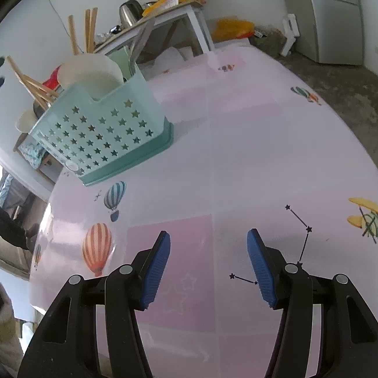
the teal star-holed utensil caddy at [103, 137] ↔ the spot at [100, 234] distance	11.7 cm
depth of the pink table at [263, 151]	15.8 cm
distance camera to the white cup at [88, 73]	12.6 cm
